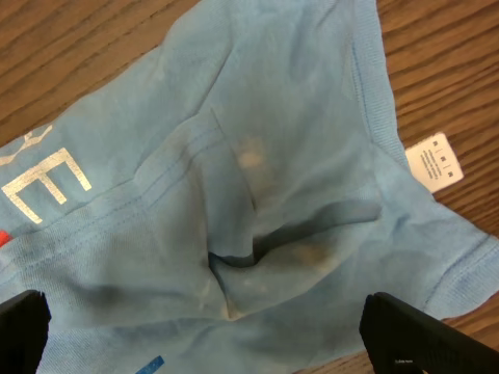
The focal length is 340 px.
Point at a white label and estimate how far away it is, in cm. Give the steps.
Position in the image: (436, 163)
Opposite edges: (422, 141), (445, 187)
Size in the image = sqrt((445 - 422)^2 + (187 - 141)^2) = 51 px
True size ≈ 2.7 cm
Distance = focal length * true size / size in the image = 340 * 2.7 / 51 = 18.0 cm
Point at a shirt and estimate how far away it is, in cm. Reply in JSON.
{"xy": [229, 219], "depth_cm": 15.9}
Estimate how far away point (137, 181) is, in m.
0.151
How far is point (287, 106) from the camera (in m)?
0.155
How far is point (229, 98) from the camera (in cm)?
15.3
